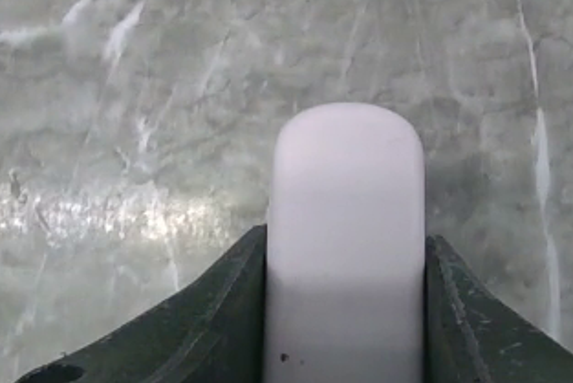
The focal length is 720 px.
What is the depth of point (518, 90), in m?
0.24
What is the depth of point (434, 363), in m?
0.12
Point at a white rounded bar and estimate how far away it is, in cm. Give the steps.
Pixel: (345, 178)
Edges: (264, 350), (421, 350)
Apparent span = 421 − 264 = 157 px
Real span ≈ 2.6 cm
Distance = focal length × real span ÷ apparent span = 720 × 2.6 ÷ 157 = 11.9 cm
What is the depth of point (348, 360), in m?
0.12
